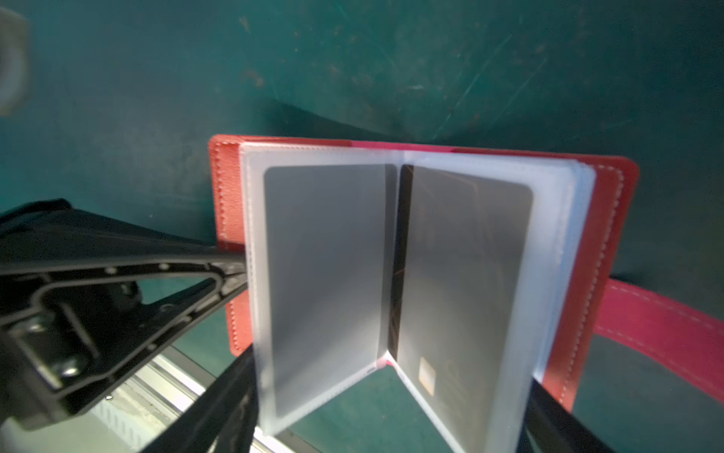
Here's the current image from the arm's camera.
[request] For this image, determine the depth of the red card holder seen at (617, 172). I need it in cm.
[reply] Roughly 8.1 centimeters.
[request] In the wrist image, what vertical offset does the red card holder seen at (617, 172) have from the end effector's pointing axis? I need it in cm.
[reply] Move 6.4 centimeters up.
[request] State the lateral offset of the red card holder seen at (617, 172) with respect to the gripper tips. I need it in cm.
[reply] Roughly 8.1 centimeters to the right.
